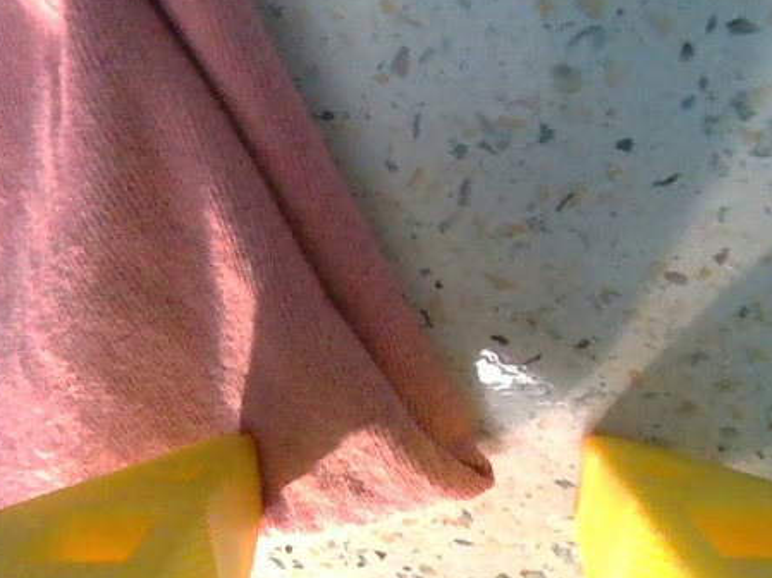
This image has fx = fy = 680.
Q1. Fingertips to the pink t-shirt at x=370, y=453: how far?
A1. The distance from the fingertips to the pink t-shirt at x=370, y=453 is 0.7 cm.

